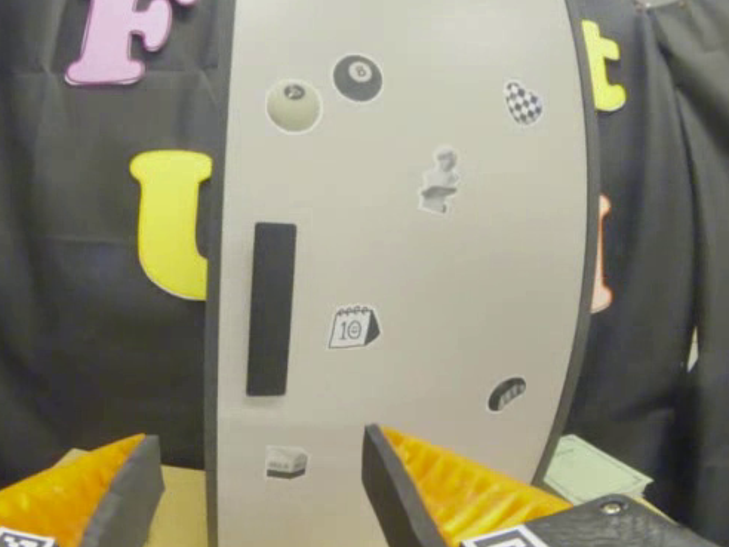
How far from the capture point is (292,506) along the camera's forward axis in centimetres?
46.8

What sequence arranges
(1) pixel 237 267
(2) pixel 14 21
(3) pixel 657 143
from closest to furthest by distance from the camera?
1. (1) pixel 237 267
2. (2) pixel 14 21
3. (3) pixel 657 143

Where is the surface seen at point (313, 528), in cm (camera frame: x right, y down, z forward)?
(-3.9, 34.0, 47.9)

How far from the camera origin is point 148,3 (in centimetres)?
84.9

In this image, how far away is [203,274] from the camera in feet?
2.740

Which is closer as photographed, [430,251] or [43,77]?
[430,251]

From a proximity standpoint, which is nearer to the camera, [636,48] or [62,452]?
[62,452]

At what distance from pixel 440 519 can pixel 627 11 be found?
1587 millimetres

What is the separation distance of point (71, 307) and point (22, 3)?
879 millimetres

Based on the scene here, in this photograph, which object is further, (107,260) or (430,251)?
(107,260)

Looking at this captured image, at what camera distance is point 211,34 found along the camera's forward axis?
0.885m

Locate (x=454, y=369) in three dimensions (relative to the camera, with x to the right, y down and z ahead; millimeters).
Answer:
(95, 113, 475)

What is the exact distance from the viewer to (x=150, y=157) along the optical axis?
0.825m

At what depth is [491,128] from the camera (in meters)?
0.442

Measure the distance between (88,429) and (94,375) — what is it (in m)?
0.152

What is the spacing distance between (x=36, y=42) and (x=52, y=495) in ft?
3.801

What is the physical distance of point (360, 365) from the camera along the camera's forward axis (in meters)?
0.452

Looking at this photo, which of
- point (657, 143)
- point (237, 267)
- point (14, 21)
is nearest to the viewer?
point (237, 267)

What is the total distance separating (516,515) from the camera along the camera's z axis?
101 mm

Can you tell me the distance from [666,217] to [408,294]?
3.392 ft

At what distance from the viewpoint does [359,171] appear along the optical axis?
419mm

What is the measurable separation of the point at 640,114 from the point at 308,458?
49.69 inches

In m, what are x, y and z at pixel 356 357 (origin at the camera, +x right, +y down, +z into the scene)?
(-0.005, 0.092, 0.450)
